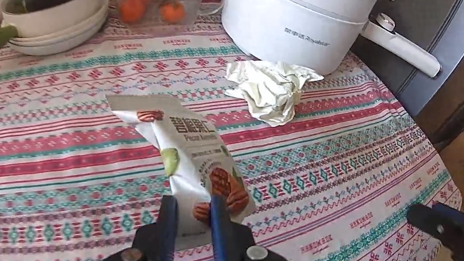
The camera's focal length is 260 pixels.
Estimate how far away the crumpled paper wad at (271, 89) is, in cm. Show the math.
True size: about 7.1 cm
Edges: (264, 122), (277, 62)
Size in the image = sqrt((277 - 264)^2 + (122 - 62)^2) = 61 px
Depth = focal length * true size / size in the image = 260 * 7.1 / 61 = 30.3 cm
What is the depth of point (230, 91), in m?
0.318
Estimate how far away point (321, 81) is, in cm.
36.6
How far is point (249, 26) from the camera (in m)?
0.327
